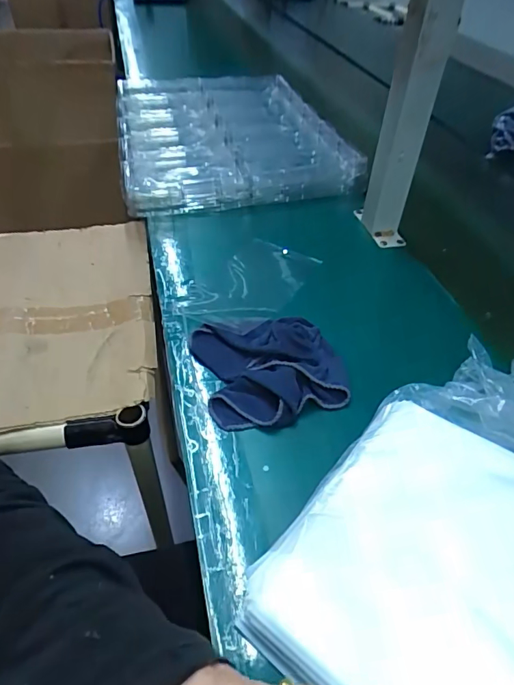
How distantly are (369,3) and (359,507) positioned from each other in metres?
2.81

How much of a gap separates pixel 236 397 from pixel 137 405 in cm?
11.4

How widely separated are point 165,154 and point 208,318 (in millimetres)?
414

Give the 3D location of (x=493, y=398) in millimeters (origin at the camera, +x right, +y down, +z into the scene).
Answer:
(203, 48, 390)

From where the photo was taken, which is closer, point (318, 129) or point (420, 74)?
point (420, 74)

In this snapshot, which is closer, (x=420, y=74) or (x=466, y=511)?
(x=466, y=511)

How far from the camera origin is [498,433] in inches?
15.63

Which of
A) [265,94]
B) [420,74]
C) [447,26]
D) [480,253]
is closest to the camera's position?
[447,26]

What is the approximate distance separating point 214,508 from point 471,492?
7.56 inches

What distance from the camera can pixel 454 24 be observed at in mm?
455

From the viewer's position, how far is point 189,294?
55.2 centimetres

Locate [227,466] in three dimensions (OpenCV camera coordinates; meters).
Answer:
(-0.025, 0.106, 0.389)

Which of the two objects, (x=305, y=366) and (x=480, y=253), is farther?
(x=480, y=253)

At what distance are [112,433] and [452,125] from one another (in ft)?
2.55

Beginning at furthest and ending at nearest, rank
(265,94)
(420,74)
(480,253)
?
(265,94), (480,253), (420,74)

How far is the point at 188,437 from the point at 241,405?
0.06m

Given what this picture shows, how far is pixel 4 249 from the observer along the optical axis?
2.203 ft

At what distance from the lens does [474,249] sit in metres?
0.68

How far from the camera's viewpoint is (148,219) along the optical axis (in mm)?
666

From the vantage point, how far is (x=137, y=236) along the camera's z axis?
0.69 metres

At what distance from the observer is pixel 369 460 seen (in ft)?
1.13

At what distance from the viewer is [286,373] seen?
441 mm

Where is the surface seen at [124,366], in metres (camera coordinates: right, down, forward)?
(-0.149, 0.027, 0.512)
